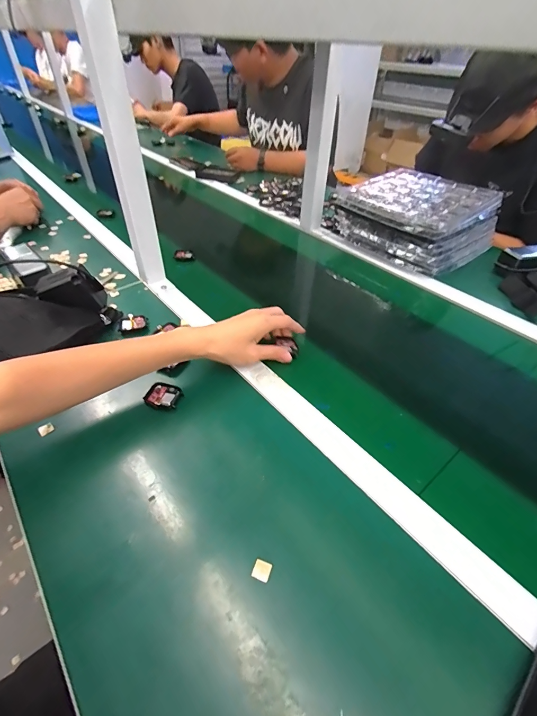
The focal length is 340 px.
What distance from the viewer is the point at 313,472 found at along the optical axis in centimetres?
39.1

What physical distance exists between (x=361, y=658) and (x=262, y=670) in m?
0.081

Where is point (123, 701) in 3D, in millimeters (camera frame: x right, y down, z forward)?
(-110, 261, 261)

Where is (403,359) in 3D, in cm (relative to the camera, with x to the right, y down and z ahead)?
(35.2, 0.5, 89.9)

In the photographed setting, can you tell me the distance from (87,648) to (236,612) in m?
0.122

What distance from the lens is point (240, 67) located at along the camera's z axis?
114.3cm

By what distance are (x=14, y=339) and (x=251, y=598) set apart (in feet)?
1.475

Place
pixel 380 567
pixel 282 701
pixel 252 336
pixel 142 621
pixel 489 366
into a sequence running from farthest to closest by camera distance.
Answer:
1. pixel 489 366
2. pixel 252 336
3. pixel 380 567
4. pixel 142 621
5. pixel 282 701

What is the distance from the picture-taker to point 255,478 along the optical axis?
389 millimetres

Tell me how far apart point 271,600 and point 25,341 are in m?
0.452

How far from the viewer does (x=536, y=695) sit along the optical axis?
0.255 m

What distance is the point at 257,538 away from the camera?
340 millimetres

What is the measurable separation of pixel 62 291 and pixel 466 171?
1121 mm

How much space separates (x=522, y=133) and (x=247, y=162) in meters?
0.844

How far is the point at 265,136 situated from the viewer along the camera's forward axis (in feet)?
4.412

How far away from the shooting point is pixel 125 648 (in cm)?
28.1

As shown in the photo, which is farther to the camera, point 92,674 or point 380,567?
point 380,567

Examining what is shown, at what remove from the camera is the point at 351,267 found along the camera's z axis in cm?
88.0

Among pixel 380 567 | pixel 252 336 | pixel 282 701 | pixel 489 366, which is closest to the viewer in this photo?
pixel 282 701

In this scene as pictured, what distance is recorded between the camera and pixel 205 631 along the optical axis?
290 mm

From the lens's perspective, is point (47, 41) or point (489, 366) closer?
point (489, 366)

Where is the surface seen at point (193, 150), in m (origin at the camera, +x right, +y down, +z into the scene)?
(-0.387, -1.070, 1.775)
